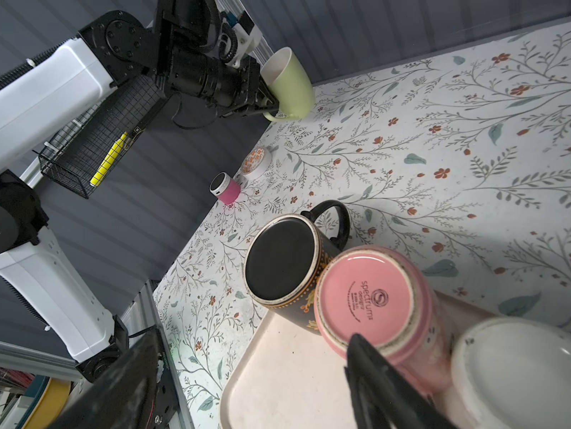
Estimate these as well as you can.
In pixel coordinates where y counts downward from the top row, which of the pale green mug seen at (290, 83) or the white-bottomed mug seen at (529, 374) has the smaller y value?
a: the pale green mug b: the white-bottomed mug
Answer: a: the pale green mug
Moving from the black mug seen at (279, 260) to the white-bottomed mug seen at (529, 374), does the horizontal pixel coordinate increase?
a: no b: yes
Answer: b: yes
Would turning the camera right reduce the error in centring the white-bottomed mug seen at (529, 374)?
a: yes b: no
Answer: a: yes
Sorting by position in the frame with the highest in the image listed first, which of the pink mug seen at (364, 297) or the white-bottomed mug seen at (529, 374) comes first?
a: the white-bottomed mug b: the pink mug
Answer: b: the pink mug
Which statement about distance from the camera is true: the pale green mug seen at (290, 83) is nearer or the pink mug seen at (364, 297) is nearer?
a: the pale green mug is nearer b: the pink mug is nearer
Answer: b: the pink mug is nearer
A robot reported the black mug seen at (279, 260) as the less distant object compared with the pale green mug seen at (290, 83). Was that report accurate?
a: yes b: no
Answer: a: yes
